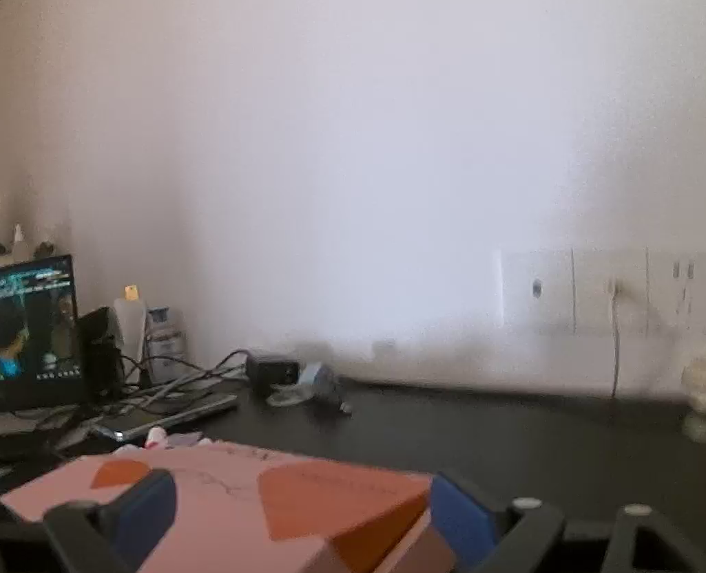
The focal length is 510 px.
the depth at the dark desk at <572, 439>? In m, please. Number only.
0.403

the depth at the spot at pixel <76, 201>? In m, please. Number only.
0.990

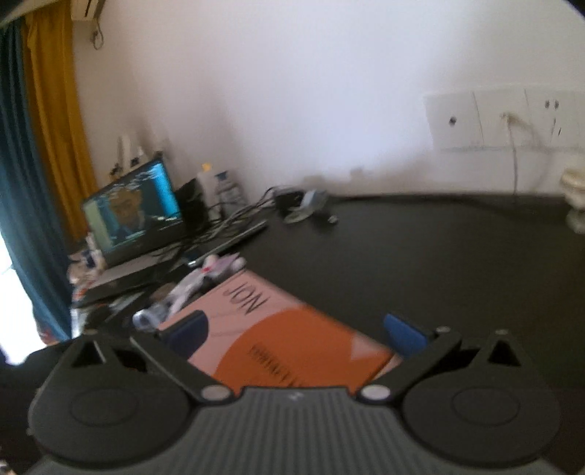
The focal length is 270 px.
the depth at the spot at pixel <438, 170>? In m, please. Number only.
0.381

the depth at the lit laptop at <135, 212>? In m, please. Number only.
0.679

